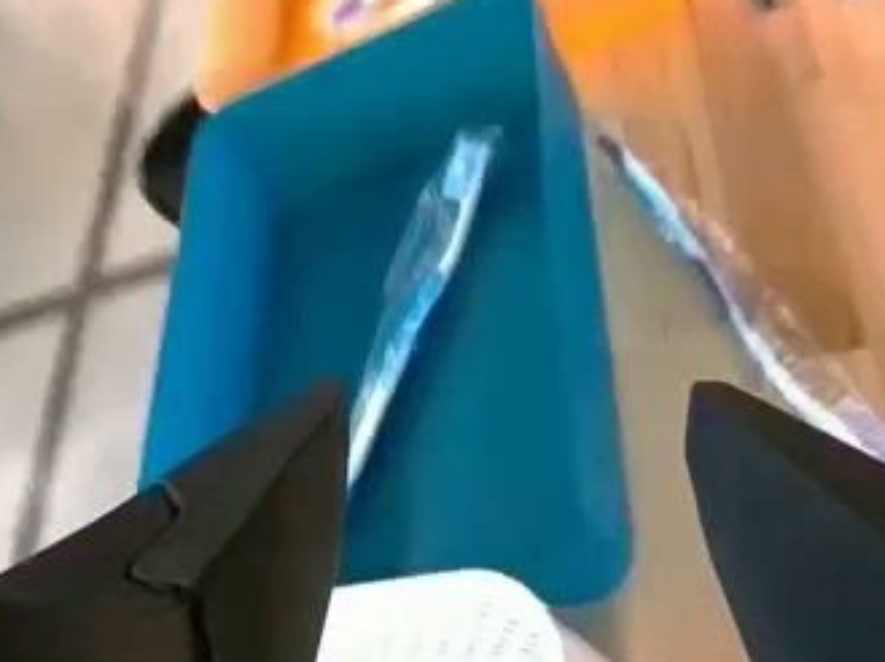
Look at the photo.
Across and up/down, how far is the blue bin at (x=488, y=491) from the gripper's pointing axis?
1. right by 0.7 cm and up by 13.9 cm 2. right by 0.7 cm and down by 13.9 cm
2. right by 0.7 cm and down by 13.9 cm

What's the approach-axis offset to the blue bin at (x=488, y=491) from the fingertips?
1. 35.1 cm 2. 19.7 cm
2. 19.7 cm

